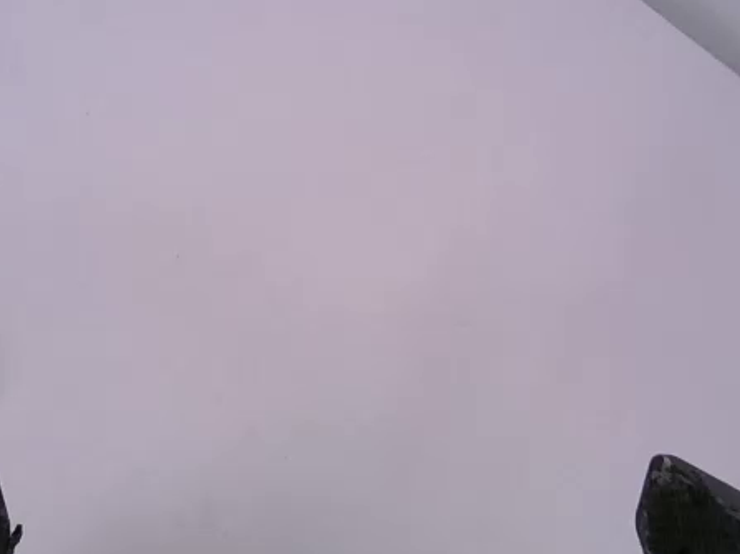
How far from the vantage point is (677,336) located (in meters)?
0.31

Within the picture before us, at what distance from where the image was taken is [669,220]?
33.8cm

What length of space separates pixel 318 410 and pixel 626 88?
0.25 m

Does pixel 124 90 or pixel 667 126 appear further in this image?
pixel 667 126

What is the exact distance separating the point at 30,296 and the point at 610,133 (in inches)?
11.46

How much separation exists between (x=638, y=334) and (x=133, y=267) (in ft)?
0.74

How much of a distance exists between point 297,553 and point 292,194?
145mm

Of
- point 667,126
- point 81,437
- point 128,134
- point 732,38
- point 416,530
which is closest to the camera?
point 81,437

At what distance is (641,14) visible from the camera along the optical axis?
394 mm

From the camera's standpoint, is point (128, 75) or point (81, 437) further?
point (128, 75)

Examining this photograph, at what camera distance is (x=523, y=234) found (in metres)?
0.31

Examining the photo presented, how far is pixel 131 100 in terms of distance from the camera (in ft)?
0.91

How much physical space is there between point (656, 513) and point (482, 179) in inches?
9.27

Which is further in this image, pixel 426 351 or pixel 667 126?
pixel 667 126

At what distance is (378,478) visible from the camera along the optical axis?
250 mm

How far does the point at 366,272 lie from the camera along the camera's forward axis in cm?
28.0

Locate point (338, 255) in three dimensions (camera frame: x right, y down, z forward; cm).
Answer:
(-1.4, -0.9, 27.9)

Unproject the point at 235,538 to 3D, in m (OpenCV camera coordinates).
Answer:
(-0.048, 0.092, 0.228)

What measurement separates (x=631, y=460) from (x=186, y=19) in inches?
11.13

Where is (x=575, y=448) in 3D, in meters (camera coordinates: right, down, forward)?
(0.085, 0.071, 0.278)

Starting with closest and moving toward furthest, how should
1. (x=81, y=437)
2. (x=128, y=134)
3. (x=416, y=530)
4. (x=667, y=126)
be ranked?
(x=81, y=437) → (x=416, y=530) → (x=128, y=134) → (x=667, y=126)

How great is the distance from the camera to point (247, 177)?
28.1 centimetres

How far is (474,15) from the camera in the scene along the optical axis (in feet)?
1.16
